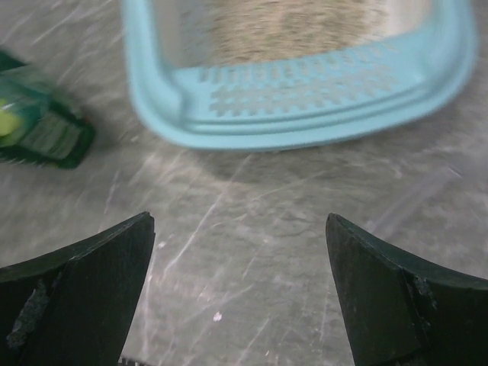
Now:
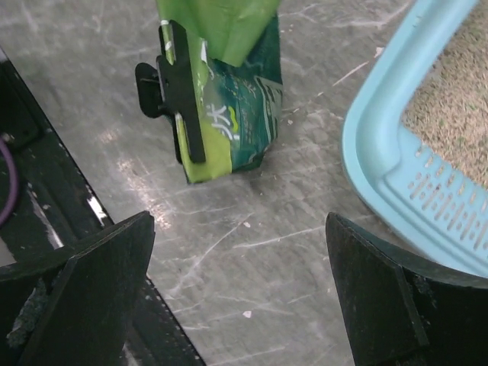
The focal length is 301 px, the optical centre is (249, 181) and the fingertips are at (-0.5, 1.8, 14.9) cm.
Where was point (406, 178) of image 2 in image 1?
[204, 104]
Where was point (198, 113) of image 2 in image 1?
out of view
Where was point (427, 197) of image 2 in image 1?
[234, 103]
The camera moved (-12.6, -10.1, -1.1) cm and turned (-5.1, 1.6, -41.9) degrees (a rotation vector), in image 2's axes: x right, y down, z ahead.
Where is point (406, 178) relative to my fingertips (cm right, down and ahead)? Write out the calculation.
Match in image 1: (204, 104)
Lens distortion: small
With the camera's turn undone = (204, 104) rotated by (5.1, -1.6, 41.9) degrees = (269, 63)
Disparity in x = 269 - 406 = -137 px
Pixels from centre = 269 - 249 = 20 px
Depth = (focal length · move right - pixels from centre · move ahead) / disparity = (301 · (-12.6) - 20 · (-1.1)) / (-137) = (-3792.6 - (-22)) / (-137) = -3770.6 / (-137) = 27.5 cm
Right of the camera = (x - centre x) · depth / focal length = (406 - 249) · 27.5 / 301 = 14.3 cm
Down from the camera = (y - centre y) · depth / focal length = (178 - 181) · 27.5 / 301 = -0.3 cm
From the fingertips = (right, down, depth) - fingertips = (14.3, -0.3, 27.5) - (-0.5, 1.8, 14.9) = (14.8, -2.1, 12.6) cm
Would closing now pinch that exact spot? no
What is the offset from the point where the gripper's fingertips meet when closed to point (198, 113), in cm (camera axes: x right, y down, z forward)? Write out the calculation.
Match in image 1: out of view, so can't triangulate
Depth by eye ≈ 21.1 cm
Right of the camera = (x - centre x) · depth / focal length = (198 - 249) · 21.1 / 301 = -3.6 cm
Down from the camera = (y - centre y) · depth / focal length = (113 - 181) · 21.1 / 301 = -4.8 cm
From the fingertips = (right, down, depth) - fingertips = (-3.6, -4.8, 21.1) - (-0.5, 1.8, 14.9) = (-3.1, -6.6, 6.2) cm
Would closing now pinch that exact spot? no
